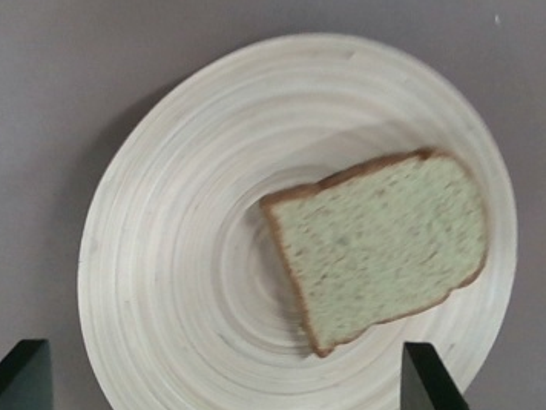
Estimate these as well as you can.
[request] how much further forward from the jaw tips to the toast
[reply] 0.234m
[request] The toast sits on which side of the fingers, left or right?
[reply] right
